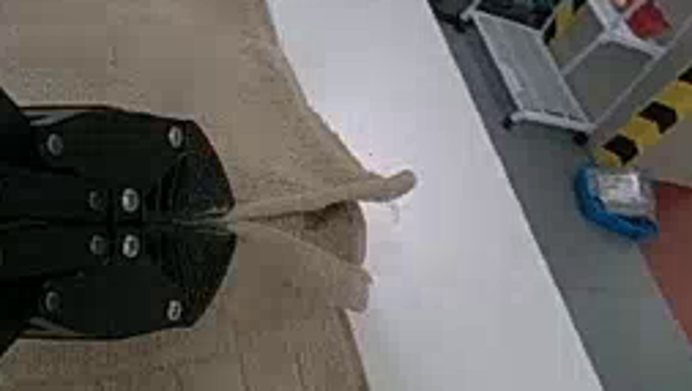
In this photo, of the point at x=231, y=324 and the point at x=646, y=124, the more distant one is the point at x=646, y=124.
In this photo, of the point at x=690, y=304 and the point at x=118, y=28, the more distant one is the point at x=690, y=304.
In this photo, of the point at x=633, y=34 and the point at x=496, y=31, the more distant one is the point at x=496, y=31.
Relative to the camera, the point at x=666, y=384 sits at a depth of 1.63 m.
